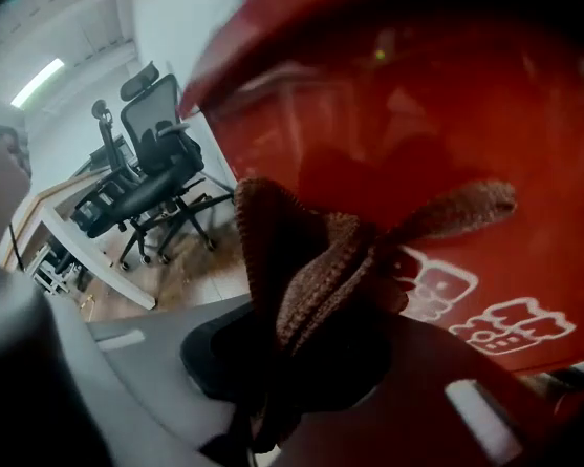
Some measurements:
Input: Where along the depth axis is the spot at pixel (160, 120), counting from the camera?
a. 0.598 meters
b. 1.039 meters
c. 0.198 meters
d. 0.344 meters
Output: a.
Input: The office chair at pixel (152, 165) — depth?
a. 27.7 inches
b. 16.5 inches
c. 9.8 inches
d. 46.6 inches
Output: a.
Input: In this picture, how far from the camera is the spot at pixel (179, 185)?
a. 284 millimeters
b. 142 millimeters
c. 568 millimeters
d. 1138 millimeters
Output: c.
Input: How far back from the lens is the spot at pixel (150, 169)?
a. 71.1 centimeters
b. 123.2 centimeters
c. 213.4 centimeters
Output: a.
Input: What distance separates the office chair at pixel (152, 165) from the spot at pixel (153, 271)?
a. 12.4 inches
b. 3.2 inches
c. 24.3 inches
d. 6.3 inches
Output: c.
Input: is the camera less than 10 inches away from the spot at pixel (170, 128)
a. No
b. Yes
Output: a.
